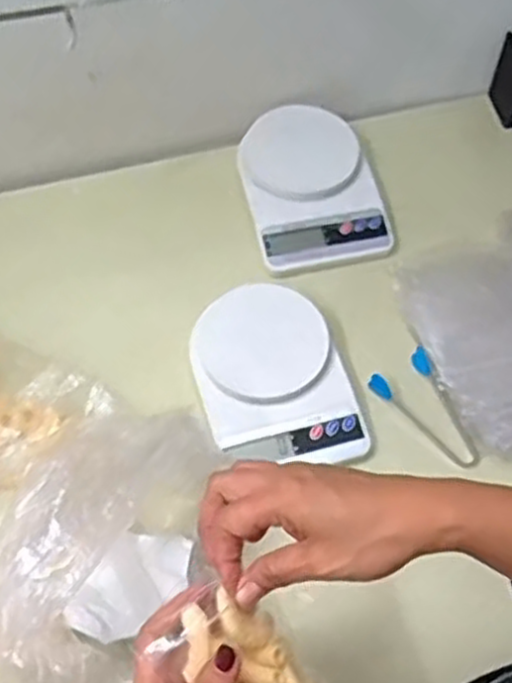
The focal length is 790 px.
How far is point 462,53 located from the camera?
0.84 metres

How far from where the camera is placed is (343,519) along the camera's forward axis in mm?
397

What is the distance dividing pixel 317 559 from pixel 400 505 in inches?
2.07

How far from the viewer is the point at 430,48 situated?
830 mm

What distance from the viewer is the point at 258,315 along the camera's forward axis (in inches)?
27.76

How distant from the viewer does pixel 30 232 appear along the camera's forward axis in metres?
0.82

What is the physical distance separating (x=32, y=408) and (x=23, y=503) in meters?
0.21

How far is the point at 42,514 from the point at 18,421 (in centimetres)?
23.2

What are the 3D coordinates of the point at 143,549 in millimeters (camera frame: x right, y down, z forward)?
(-89, 165, 612)

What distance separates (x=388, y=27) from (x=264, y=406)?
397 mm

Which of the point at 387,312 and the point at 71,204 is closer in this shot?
the point at 387,312

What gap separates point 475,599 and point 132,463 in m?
0.28

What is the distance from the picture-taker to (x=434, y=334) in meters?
0.71

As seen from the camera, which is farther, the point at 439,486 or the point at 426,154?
the point at 426,154

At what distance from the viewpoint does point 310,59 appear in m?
0.83

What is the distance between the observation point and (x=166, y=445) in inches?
21.02

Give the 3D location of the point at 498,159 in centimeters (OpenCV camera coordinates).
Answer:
(25.1, -18.5, 83.7)

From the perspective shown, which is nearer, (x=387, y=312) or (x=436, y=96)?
(x=387, y=312)

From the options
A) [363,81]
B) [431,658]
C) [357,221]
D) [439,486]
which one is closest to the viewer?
[439,486]

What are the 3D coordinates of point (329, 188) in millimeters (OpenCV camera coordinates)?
(71, -146, 786)

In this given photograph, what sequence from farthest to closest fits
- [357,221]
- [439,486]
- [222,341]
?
[357,221], [222,341], [439,486]

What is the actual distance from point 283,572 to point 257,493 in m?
0.04

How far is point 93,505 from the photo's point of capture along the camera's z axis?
475 millimetres
